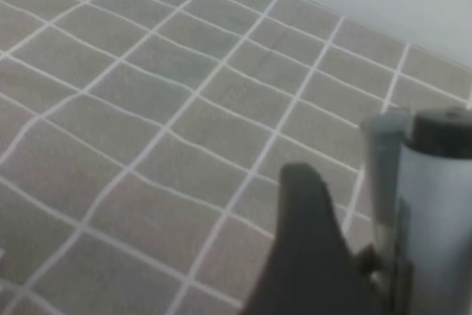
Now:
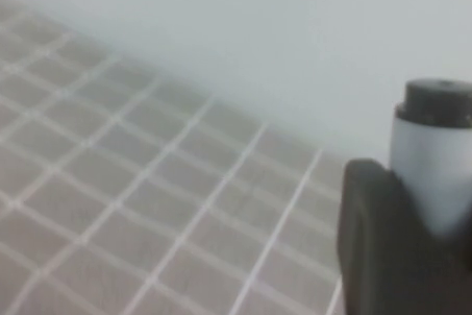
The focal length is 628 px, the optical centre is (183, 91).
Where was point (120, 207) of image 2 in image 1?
[125, 62]
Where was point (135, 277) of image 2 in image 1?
[147, 127]
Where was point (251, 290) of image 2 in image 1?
[279, 140]
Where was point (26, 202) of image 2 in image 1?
[19, 54]
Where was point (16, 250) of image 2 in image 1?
[9, 97]
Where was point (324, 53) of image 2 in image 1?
out of view
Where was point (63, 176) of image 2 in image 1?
[59, 31]
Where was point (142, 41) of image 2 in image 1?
out of view
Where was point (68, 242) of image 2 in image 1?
[68, 91]
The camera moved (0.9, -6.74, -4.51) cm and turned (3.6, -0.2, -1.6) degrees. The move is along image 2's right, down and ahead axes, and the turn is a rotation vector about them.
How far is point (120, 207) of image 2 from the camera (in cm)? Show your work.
Match in image 1: (125, 62)
Lens distortion: small
Without the rotation = (125, 62) rotated by (-3.6, 0.2, 1.6) degrees = (128, 100)
Disparity in y = 100 − 207 = -107 px
Pixels from centre = 100 − 91 = 9 px
Depth = (focal length × move down − pixels from centre × move ahead) / disparity = (628 × (-6.74) − 9 × (-4.51)) / (-107) = (-4232.72 − (-40.59)) / (-107) = -4192.13 / (-107) = 39.2 cm
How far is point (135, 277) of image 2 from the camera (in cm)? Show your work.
Match in image 1: (147, 127)
Lens distortion: small
Without the rotation = (147, 127) rotated by (-3.6, 0.2, 1.6) degrees = (147, 166)
Disparity in y = 166 − 277 = -111 px
Pixels from centre = 166 − 91 = 75 px
Depth = (focal length × move down − pixels from centre × move ahead) / disparity = (628 × (-6.74) − 75 × (-4.51)) / (-111) = (-4232.72 − (-338.25)) / (-111) = -3894.47 / (-111) = 35.1 cm
